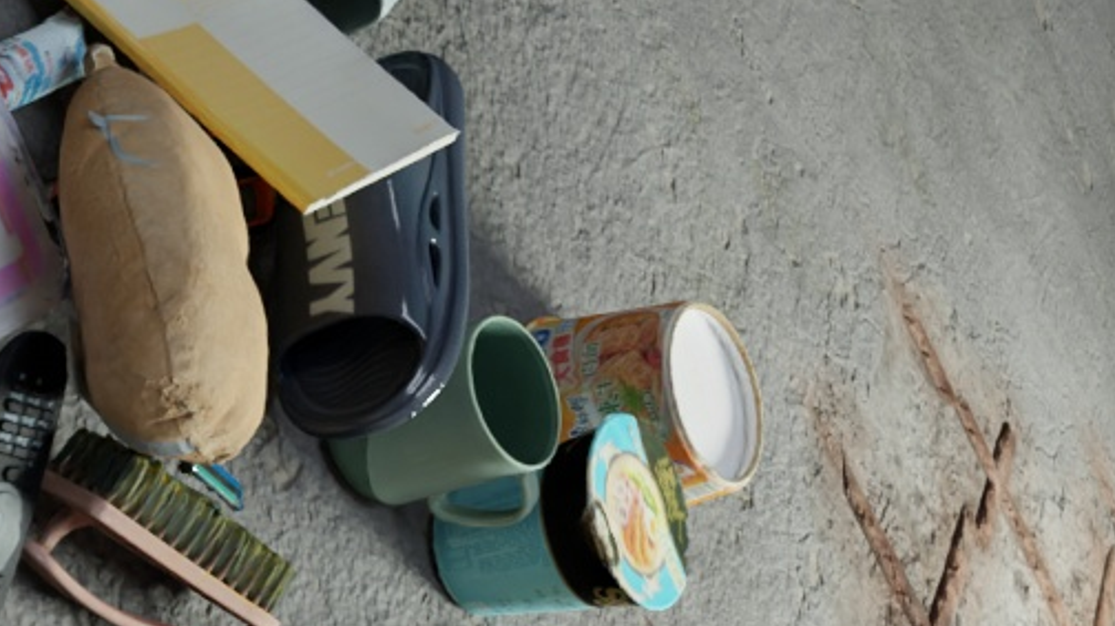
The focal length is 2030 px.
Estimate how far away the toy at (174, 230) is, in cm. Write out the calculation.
Edges: (111, 49), (169, 461)
Real span across the view ≈ 18.1 cm
Span in pixels = √((169 - 111)² + (461 - 49)²) = 416 px
Distance from the camera = focal length · real span / span in pixels = 2030 · 18.1 / 416 = 88.3 cm
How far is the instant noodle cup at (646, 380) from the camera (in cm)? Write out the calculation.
Edges: (530, 323), (753, 476)
Real span across the view ≈ 17.0 cm
Span in pixels = √((753 - 530)² + (476 - 323)²) = 270 px
Distance from the camera = focal length · real span / span in pixels = 2030 · 17.0 / 270 = 127.8 cm
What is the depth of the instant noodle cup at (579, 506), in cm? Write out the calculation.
Edges: (429, 543), (681, 543)
Real span across the view ≈ 14.3 cm
Span in pixels = 681 - 429 = 252 px
Distance from the camera = focal length · real span / span in pixels = 2030 · 14.3 / 252 = 115.2 cm
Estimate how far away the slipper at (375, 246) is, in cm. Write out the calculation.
Edges: (380, 60), (389, 427)
Real span across the view ≈ 19.3 cm
Span in pixels = √((389 - 380)² + (427 - 60)²) = 367 px
Distance from the camera = focal length · real span / span in pixels = 2030 · 19.3 / 367 = 106.8 cm
